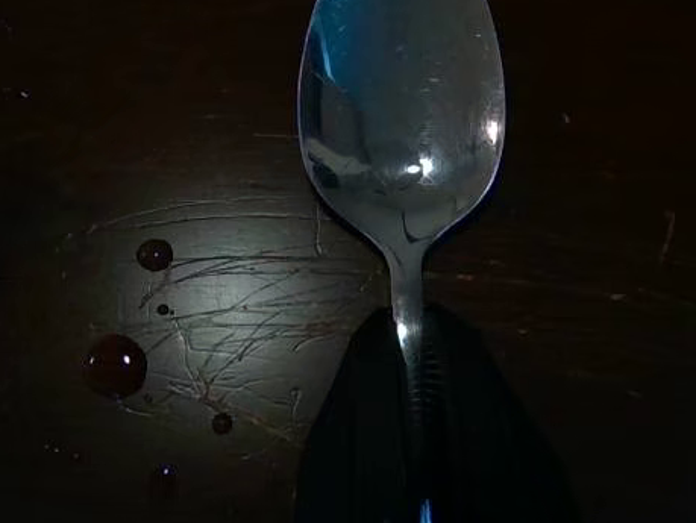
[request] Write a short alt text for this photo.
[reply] A metal spoon above a dark, scratched surface dotted with drops of liquid.
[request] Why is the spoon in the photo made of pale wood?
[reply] It isn't; it's shiny metal.
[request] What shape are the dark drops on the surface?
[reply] Round
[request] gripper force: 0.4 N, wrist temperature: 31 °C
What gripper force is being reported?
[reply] The gripper force is 0.4 N.
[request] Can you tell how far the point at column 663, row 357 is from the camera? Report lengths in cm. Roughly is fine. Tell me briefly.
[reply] Looks like 11cm.
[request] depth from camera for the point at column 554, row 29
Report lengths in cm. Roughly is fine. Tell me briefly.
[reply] 13cm, roughly.
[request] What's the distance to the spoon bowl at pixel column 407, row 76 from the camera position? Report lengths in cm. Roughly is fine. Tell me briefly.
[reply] About 11cm from the camera.
